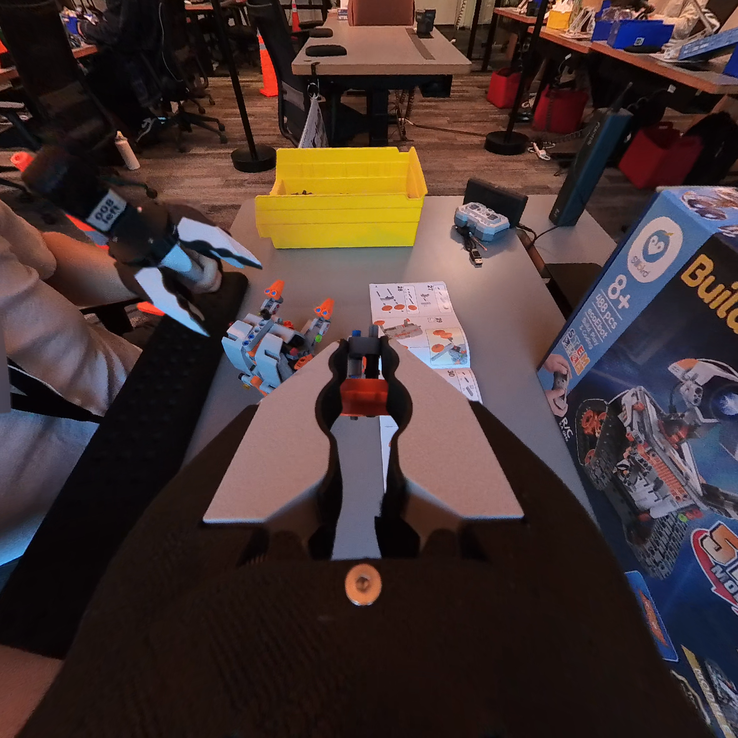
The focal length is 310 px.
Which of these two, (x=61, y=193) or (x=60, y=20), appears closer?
(x=61, y=193)

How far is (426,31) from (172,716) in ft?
8.775

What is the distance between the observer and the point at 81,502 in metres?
0.289

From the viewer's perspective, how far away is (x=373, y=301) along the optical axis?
492 millimetres

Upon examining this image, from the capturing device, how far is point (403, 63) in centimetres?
128.7

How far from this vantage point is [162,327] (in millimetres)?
431

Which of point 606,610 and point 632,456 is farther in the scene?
point 632,456

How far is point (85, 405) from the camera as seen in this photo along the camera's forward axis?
1.115 feet

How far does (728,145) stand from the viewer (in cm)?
158.7

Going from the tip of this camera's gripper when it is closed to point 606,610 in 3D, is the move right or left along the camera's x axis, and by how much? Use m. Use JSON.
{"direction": "right", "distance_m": 0.040}

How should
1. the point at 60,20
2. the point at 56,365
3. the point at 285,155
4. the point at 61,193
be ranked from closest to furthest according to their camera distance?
the point at 61,193 → the point at 56,365 → the point at 285,155 → the point at 60,20

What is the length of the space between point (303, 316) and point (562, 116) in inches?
154.34

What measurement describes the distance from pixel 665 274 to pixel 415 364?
23.4 centimetres

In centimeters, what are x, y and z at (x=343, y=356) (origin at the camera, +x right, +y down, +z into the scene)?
(-1.0, -0.5, 12.8)

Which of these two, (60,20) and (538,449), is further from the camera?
(60,20)

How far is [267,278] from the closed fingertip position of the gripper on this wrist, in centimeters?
43.9

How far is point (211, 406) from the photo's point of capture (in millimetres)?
377

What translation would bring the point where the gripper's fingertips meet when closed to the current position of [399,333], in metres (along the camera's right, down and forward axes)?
(0.044, -0.037, 0.281)

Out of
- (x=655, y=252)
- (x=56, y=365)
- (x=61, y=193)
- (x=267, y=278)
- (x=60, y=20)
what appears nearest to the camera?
(x=655, y=252)

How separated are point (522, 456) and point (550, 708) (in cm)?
4.7

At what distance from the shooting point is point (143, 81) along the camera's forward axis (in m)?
2.467

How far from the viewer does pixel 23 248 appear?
0.366m

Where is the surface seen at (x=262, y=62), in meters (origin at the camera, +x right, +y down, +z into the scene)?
(-1.315, -3.774, 3.816)

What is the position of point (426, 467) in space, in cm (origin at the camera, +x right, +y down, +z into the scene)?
(1.4, 2.4, 7.5)

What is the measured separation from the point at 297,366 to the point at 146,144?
3939 mm

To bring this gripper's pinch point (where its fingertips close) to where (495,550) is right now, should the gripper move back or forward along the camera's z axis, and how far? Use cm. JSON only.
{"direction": "back", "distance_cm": 9.5}

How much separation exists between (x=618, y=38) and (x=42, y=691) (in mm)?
3261
